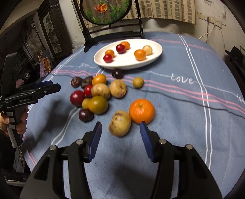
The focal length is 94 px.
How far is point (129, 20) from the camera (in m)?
0.765
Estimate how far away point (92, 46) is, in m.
0.518
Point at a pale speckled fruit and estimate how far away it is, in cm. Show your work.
Pixel: (120, 123)
Edges: (111, 119), (130, 128)
Apparent size = sqrt((130 - 111)**2 + (128 - 119)**2) = 21 px
Actual size ~ 3.3 cm
Distance from the camera = focal length * actual size / apparent size = 94 * 3.3 / 21 = 14.8 cm
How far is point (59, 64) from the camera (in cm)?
44.7
